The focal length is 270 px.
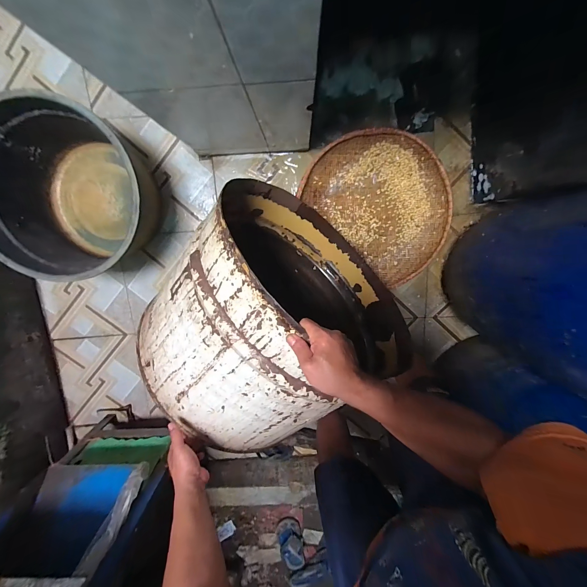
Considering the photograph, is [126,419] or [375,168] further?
[126,419]

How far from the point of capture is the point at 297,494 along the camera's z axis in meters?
1.133

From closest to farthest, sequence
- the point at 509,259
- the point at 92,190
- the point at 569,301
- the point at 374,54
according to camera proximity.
the point at 569,301
the point at 509,259
the point at 374,54
the point at 92,190

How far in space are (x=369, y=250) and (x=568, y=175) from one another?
56.2 cm

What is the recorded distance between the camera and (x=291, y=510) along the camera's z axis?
1171mm

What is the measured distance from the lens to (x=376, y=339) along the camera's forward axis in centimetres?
81.8

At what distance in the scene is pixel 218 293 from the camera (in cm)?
46.6

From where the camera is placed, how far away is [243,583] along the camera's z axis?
3.952ft

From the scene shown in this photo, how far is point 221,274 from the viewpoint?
45.9cm

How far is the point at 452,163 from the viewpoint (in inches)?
39.40

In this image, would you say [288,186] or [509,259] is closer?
[509,259]

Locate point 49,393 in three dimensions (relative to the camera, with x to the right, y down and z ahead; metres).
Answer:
(-0.994, 0.409, 1.107)

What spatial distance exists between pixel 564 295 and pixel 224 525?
1.445 m

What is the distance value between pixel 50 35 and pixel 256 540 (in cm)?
169.4

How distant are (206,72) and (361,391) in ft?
1.903

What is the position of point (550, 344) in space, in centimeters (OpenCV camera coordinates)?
(52.3, 10.4, 55.3)

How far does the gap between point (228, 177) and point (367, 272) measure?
0.615m

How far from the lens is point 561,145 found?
68.0 centimetres

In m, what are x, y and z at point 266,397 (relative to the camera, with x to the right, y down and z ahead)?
(-0.051, 0.195, 0.509)

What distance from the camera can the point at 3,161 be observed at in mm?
806

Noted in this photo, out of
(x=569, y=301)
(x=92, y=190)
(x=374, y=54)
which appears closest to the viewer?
(x=569, y=301)

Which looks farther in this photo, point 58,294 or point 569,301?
point 58,294

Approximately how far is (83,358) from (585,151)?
1760 millimetres
